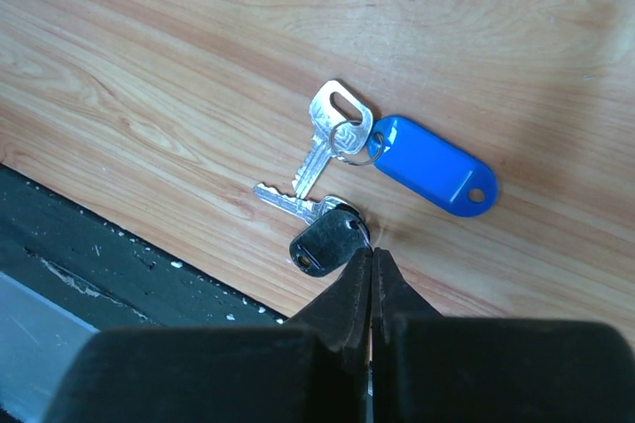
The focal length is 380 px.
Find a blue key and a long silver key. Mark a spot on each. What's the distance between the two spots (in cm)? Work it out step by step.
Blue key: pixel (421, 160), depth ≈ 12.9 cm
Long silver key: pixel (351, 137), depth ≈ 13.7 cm
Gap across the image ≈ 2.6 cm
Depth gap = 13.7 - 12.9 = 0.8 cm
Total distance = √(gap across the image² + depth gap²) = √(2.6² + 0.8²) = 2.7 cm
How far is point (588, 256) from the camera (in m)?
0.127
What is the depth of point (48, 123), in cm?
20.7
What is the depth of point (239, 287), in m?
0.209
